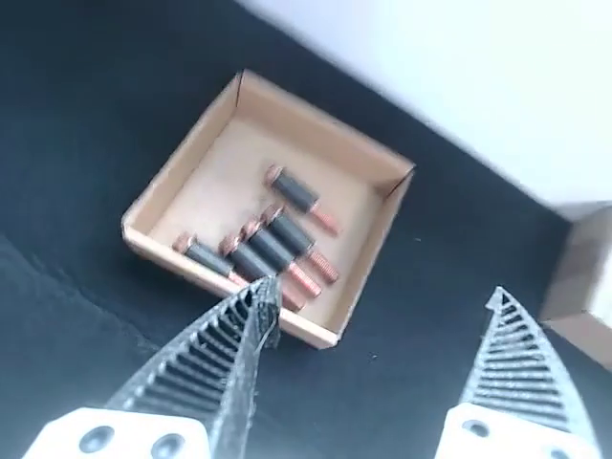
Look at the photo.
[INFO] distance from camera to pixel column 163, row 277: 32.4 centimeters
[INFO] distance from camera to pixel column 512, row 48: 31.6 centimeters
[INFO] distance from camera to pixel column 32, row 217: 32.3 centimeters
